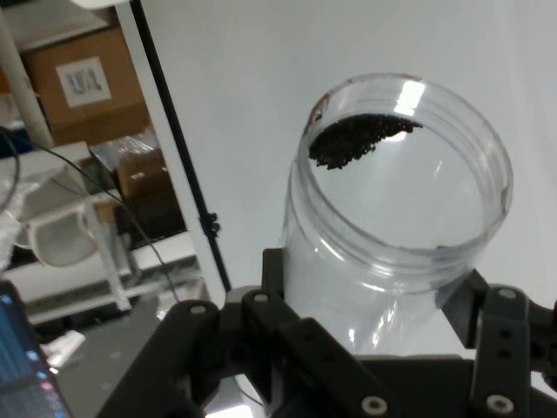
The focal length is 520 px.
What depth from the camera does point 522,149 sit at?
1033 mm

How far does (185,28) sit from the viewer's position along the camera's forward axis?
103.3 cm

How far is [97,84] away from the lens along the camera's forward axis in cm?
122.2

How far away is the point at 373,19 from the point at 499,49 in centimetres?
23.9

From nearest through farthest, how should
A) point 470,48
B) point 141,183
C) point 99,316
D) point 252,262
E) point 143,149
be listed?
point 470,48 → point 252,262 → point 143,149 → point 141,183 → point 99,316

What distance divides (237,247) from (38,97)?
1.931ft

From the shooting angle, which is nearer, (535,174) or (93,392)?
(535,174)

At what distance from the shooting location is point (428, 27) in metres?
0.996

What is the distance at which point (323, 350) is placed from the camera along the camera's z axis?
0.357 ft

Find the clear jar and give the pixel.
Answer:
[397,219]

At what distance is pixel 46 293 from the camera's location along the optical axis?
3571 millimetres

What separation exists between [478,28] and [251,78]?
43.4cm

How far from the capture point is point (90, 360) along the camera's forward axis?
12.383ft

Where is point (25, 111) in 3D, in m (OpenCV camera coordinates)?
(-0.492, -0.190, 1.033)

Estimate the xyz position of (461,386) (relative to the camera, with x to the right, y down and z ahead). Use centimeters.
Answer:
(3.7, 3.6, 10.8)

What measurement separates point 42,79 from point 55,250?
4.538 ft

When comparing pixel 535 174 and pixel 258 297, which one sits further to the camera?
pixel 535 174

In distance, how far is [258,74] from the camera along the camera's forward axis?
1.044 metres
